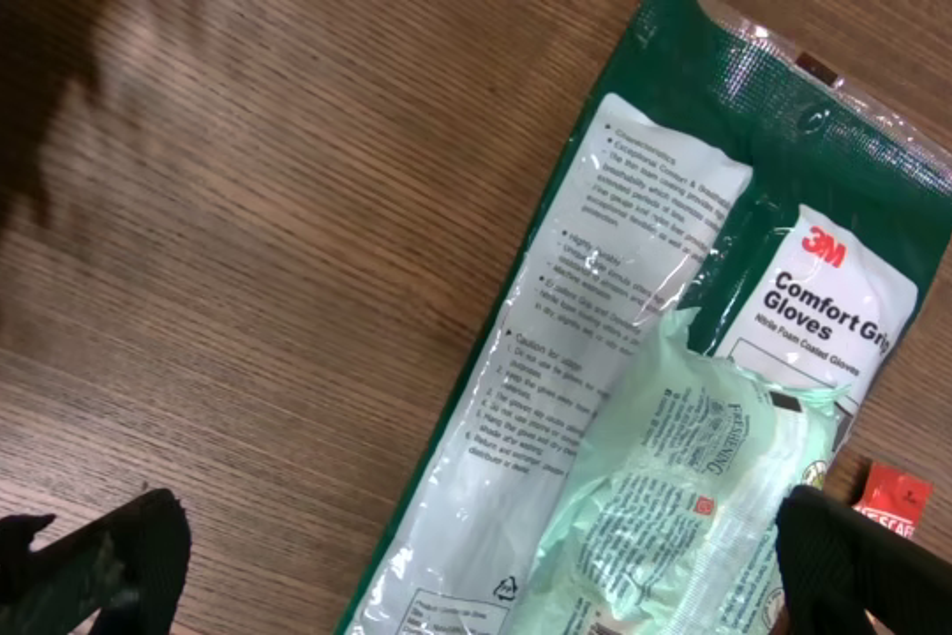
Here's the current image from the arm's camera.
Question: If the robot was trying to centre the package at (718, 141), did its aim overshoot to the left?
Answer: yes

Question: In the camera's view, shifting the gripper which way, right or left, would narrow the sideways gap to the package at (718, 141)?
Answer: right

